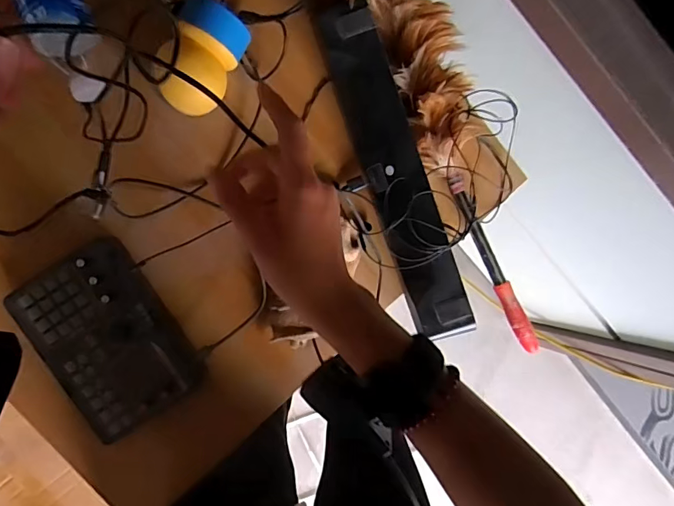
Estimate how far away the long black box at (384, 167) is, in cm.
49.7
